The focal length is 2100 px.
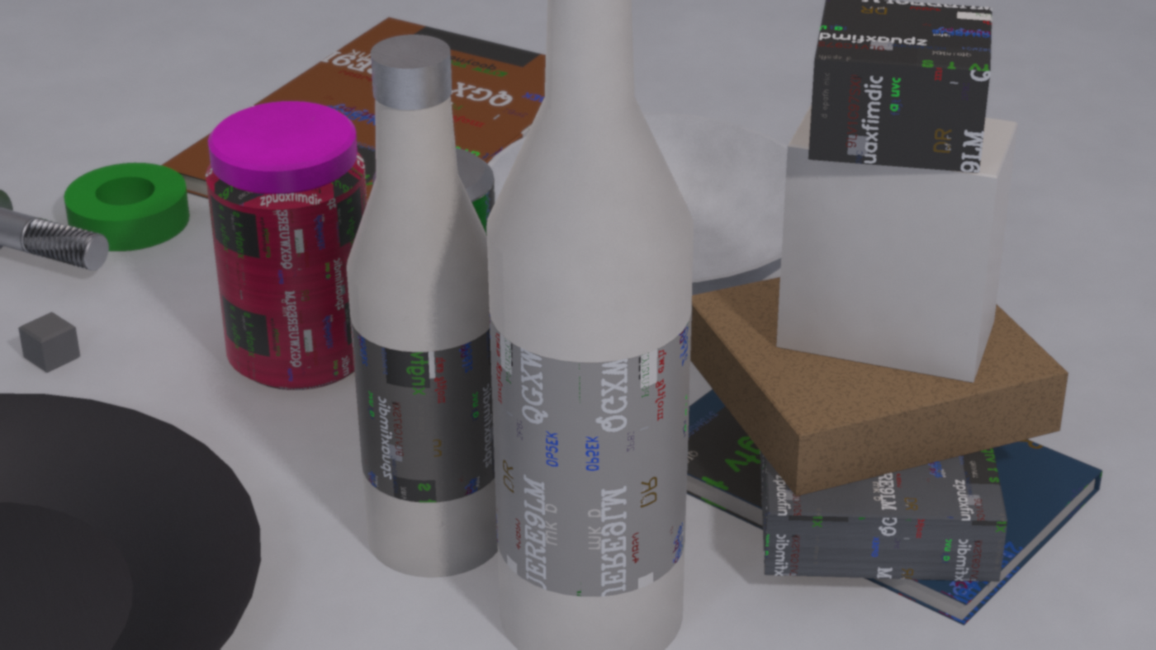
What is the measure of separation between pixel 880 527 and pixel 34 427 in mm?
385

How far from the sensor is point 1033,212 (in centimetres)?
115.0

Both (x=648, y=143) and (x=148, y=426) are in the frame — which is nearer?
(x=648, y=143)

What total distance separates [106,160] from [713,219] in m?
0.354

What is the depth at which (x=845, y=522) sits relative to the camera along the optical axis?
0.853 meters

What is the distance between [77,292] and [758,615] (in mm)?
422

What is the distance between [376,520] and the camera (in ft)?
2.912

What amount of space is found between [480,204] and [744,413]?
0.145 meters

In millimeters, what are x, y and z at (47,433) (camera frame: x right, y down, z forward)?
(-241, 49, 950)

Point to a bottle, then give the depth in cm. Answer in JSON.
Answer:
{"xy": [422, 329], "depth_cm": 82.2}

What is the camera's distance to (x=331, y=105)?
1.238 meters

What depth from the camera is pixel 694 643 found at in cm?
85.3

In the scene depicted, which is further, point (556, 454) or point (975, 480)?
point (975, 480)

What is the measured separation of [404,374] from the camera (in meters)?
0.834

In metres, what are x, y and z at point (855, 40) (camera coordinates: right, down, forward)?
(0.108, -0.111, 0.820)

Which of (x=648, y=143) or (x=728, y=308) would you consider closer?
(x=648, y=143)

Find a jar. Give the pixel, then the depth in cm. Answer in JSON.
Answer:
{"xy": [286, 240], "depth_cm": 95.7}

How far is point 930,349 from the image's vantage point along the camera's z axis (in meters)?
0.872

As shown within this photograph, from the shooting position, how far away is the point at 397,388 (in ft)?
2.752
